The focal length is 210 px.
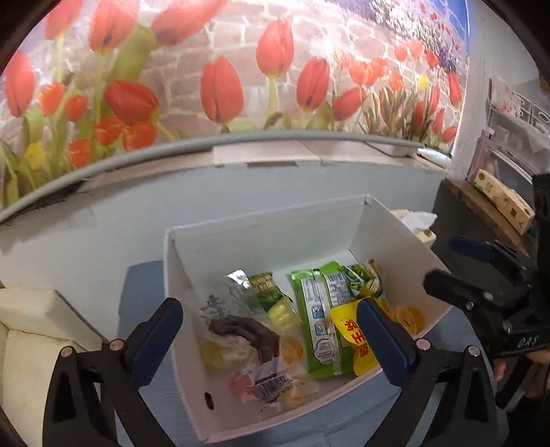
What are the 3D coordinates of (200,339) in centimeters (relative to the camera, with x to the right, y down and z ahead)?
(-8.1, 11.8, 21.4)

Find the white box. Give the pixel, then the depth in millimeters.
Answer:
(275,220), 258 millimeters

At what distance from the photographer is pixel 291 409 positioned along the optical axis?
0.177m

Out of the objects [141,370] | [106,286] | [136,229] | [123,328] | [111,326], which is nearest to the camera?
[141,370]

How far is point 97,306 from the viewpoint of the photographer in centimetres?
45.2

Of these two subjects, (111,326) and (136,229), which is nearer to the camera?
(136,229)

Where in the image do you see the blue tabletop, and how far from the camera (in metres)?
(141,292), 0.281 metres

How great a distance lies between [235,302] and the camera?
0.251m

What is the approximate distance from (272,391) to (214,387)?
0.216ft

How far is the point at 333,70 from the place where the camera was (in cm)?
25.4

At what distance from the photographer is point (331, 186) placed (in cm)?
40.8

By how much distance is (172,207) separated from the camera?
0.347 meters

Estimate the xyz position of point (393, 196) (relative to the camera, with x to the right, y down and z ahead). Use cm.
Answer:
(31.7, -10.6, 47.7)

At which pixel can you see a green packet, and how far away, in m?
(317, 319), 0.239 m

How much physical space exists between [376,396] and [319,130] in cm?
41.3

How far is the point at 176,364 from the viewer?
0.111 meters

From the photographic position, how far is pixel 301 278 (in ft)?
0.929

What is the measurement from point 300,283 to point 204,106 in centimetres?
28.1

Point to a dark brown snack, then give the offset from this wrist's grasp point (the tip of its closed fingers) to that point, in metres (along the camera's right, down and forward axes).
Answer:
(246, 331), offset (-0.027, 0.070, 0.088)

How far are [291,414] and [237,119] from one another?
0.340m
